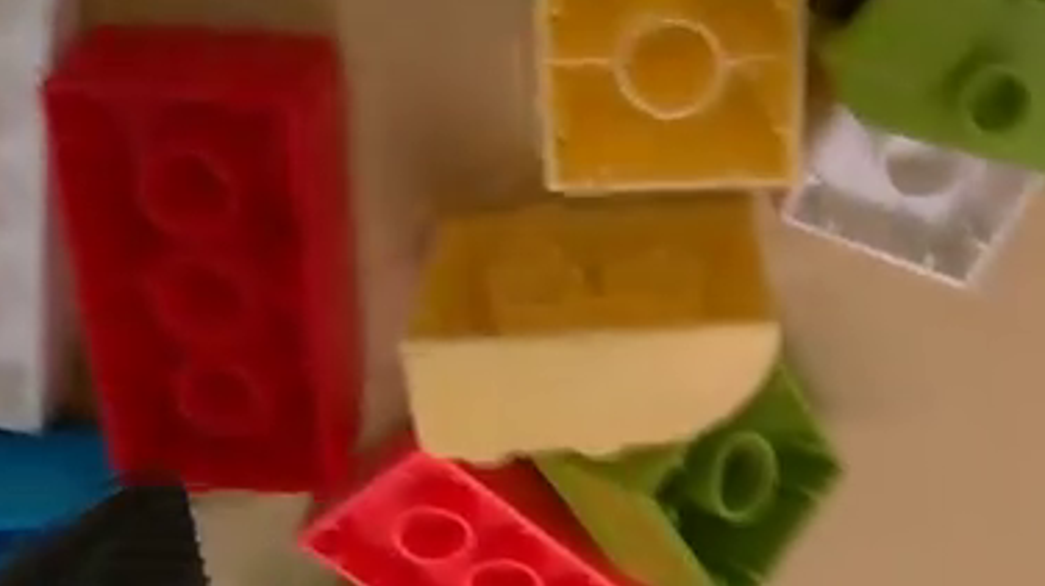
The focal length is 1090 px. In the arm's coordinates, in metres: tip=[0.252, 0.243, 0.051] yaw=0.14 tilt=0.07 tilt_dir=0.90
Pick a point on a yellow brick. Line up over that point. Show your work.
Yellow brick: at (671, 84)
Going straight down, the gripper lands at: (655, 169)
Gap right in the image ≈ 0.002 m
Gap up in the image ≈ 0.022 m
Image right, in the arm's axes = (cos(yaw), sin(yaw)) = (cos(0.14), sin(0.14)) = (0.990, 0.140)
Image up, in the arm's axes = (-sin(yaw), cos(yaw)) = (-0.140, 0.990)
Move = gap right × image right + gap up × image up = 0.002 × (0.990, 0.140) + 0.022 × (-0.140, 0.990) = (-0.001, 0.022) m
Target = tip + move = (0.252, 0.243) + (-0.001, 0.022) = (0.251, 0.265) m
Length of the move = √((-0.001)² + 0.022²) = 0.022 m
Lined up before moving (within 0.02 m)? 0.022 ≥ 0.02, so no
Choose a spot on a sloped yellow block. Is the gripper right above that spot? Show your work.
Sloped yellow block: at (596, 334)
Going straight down, the gripper lands at: (655, 169)
Gap right in the image ≈ -0.008 m
Gap up in the image ≈ -0.010 m
Image right, in the arm's axes = (cos(yaw), sin(yaw)) = (cos(0.14), sin(0.14)) = (0.990, 0.140)
Image up, in the arm's axes = (-sin(yaw), cos(yaw)) = (-0.140, 0.990)
Move = gap right × image right + gap up × image up = -0.008 × (0.990, 0.140) + (-0.010) × (-0.140, 0.990) = (-0.007, -0.011) m
Target = tip + move = (0.252, 0.243) + (-0.007, -0.011) = (0.245, 0.232) m
Length of the move = √((-0.007)² + (-0.011)²) = 0.013 m
Lined up (within 0.02 m)? 0.013 < 0.02, so yes
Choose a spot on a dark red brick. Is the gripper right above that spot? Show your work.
Dark red brick: at (204, 259)
Going straight down, the gripper lands at: (655, 169)
Gap right in the image ≈ -0.061 m
Gap up in the image ≈ -0.002 m
Image right, in the arm's axes = (cos(yaw), sin(yaw)) = (cos(0.14), sin(0.14)) = (0.990, 0.140)
Image up, in the arm's axes = (-sin(yaw), cos(yaw)) = (-0.140, 0.990)
Move = gap right × image right + gap up × image up = -0.061 × (0.990, 0.140) + (-0.002) × (-0.140, 0.990) = (-0.060, -0.011) m
Target = tip + move = (0.252, 0.243) + (-0.060, -0.011) = (0.192, 0.232) m
Length of the move = √((-0.060)² + (-0.011)²) = 0.061 m
Lined up (within 0.02 m)? 0.061 ≥ 0.02, so no
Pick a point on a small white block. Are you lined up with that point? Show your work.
Small white block: at (910, 195)
Going straight down, the gripper lands at: (655, 169)
Gap right in the image ≈ 0.036 m
Gap up in the image ≈ 0.000 m
Image right, in the arm's axes = (cos(yaw), sin(yaw)) = (cos(0.14), sin(0.14)) = (0.990, 0.140)
Image up, in the arm's axes = (-sin(yaw), cos(yaw)) = (-0.140, 0.990)
Move = gap right × image right + gap up × image up = 0.036 × (0.990, 0.140) + 0.000 × (-0.140, 0.990) = (0.036, 0.005) m
Target = tip + move = (0.252, 0.243) + (0.036, 0.005) = (0.288, 0.248) m
Length of the move = √(0.036² + 0.005²) = 0.036 m
Lined up (within 0.02 m)? 0.036 ≥ 0.02, so no
